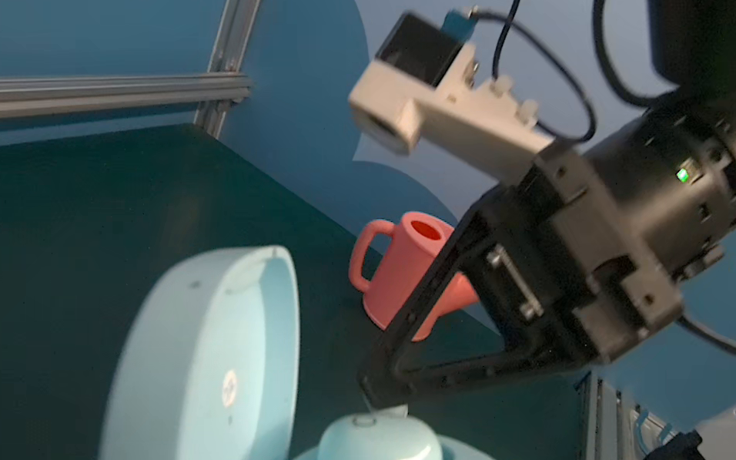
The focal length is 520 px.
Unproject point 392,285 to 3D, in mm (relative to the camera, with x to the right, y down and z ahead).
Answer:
(28, 59, 582)

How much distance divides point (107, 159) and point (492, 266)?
57.1 cm

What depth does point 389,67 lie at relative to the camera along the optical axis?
0.705 ft

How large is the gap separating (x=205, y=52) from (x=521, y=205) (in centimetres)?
68.5

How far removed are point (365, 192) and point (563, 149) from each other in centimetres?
60.5

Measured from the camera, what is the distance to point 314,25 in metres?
0.738

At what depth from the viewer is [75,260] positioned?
490mm

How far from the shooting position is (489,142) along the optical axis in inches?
8.09

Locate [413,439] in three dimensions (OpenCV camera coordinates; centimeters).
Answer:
(0.8, 3.4, 9.2)

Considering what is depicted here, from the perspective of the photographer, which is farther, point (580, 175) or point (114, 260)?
point (114, 260)

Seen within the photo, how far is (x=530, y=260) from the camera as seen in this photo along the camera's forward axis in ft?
0.614

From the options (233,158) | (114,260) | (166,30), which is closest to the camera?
(114,260)

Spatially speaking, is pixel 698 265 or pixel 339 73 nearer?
pixel 698 265

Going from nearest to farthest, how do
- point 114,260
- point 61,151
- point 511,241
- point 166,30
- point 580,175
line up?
1. point 580,175
2. point 511,241
3. point 114,260
4. point 61,151
5. point 166,30

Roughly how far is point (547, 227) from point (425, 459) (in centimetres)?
10.6

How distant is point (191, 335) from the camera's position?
80 millimetres

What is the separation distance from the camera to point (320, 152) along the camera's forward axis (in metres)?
0.785

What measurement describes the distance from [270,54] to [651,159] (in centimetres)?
67.7

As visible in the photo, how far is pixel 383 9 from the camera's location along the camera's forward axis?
2.276 feet

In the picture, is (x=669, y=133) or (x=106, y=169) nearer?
(x=669, y=133)

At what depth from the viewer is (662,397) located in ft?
2.248

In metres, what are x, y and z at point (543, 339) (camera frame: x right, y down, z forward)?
(0.063, 0.037, 0.185)

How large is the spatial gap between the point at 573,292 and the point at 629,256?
22 millimetres
